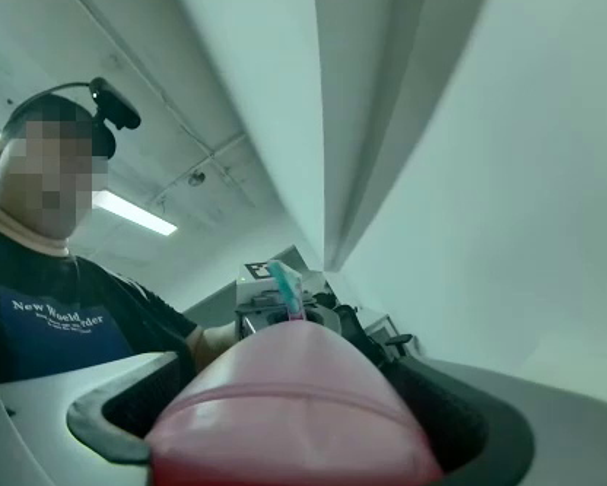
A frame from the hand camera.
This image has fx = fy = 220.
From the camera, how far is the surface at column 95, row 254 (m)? 2.587 m
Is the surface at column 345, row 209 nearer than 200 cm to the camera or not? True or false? true
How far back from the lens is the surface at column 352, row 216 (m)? 1.186 m
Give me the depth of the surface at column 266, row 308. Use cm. 24.7 cm
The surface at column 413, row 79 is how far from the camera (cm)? 34.3 cm
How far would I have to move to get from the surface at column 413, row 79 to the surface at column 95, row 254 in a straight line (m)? 4.077 m
